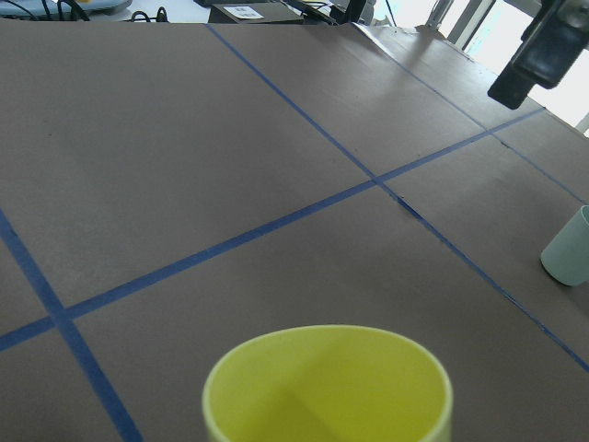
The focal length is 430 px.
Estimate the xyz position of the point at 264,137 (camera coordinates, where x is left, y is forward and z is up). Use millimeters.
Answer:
(37, 532, 106)

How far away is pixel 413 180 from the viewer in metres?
0.594

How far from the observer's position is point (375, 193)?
1.760 feet

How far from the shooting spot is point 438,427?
12.7 cm

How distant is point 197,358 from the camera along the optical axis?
30.4 cm

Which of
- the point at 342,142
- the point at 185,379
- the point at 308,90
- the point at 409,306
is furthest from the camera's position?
the point at 308,90

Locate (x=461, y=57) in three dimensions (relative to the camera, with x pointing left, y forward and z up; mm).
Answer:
(-443, 1132, 438)

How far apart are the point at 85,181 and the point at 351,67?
571mm

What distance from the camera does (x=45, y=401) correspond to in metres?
0.252

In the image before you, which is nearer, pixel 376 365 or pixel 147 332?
pixel 376 365

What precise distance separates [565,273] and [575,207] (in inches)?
10.42

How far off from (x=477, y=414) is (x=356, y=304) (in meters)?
0.134

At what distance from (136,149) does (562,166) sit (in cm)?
81.3

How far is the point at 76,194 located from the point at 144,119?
140mm

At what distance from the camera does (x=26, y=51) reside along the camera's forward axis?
47.8 centimetres

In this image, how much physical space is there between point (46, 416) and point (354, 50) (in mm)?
822

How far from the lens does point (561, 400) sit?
0.405m

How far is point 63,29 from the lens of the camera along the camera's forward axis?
0.536m

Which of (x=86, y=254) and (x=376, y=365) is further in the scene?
(x=86, y=254)

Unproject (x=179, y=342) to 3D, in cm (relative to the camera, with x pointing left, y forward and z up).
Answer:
(8.3, 30.8, -8.6)

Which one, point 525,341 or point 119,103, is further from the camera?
point 119,103

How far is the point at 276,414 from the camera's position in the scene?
15.7cm

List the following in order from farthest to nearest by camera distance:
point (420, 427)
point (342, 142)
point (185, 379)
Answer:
1. point (342, 142)
2. point (185, 379)
3. point (420, 427)
